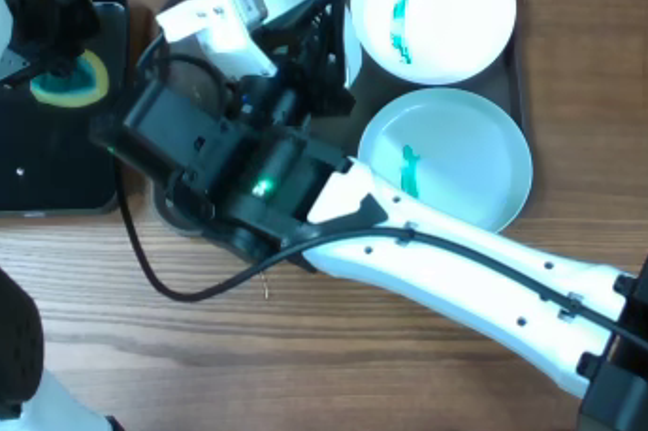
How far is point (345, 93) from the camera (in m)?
0.608
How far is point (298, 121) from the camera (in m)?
0.611
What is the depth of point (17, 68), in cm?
70.8
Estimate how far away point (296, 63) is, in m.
0.580
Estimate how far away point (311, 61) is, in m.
0.588
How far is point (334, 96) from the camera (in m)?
0.601
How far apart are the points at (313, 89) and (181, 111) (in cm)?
10.7
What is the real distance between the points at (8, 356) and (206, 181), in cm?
15.5
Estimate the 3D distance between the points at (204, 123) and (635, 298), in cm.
27.6
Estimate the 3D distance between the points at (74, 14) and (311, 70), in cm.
24.7
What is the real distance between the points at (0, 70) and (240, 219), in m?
0.316
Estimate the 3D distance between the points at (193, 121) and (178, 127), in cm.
1.1
